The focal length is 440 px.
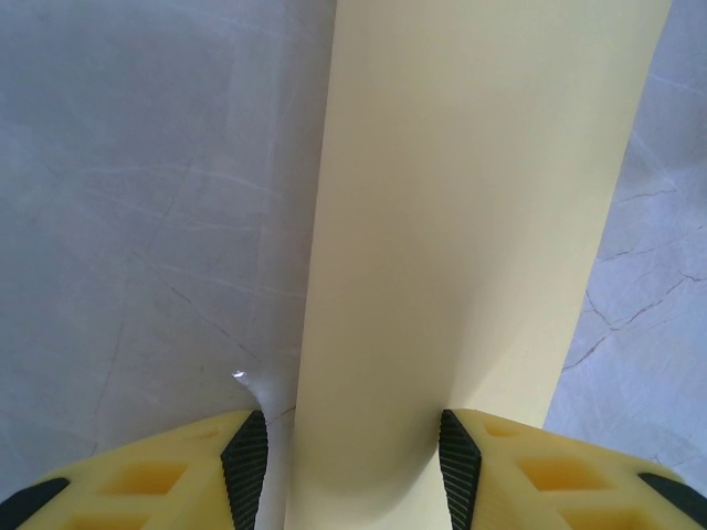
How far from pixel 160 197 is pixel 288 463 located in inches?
2.57

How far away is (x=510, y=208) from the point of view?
0.10m

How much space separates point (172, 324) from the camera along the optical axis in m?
0.08

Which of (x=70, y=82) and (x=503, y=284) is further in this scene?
(x=503, y=284)

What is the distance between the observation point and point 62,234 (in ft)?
0.22

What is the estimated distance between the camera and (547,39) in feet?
0.29

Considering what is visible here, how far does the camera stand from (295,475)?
0.10 m

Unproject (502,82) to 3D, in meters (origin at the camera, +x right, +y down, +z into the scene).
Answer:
(0.031, -0.037, 0.087)

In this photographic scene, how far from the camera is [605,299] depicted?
5.13 inches

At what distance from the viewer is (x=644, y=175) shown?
11.9 cm

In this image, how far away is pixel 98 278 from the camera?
70mm

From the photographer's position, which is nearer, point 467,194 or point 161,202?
point 161,202

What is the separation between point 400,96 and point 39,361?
3.02 inches

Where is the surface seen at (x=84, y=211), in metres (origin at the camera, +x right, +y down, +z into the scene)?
(-0.040, -0.008, 0.066)

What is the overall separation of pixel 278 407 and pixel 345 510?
0.112 ft

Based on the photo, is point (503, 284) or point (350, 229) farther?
point (503, 284)

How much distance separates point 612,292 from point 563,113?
0.06m

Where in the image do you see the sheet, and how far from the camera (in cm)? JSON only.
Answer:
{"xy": [475, 220], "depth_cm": 9.5}
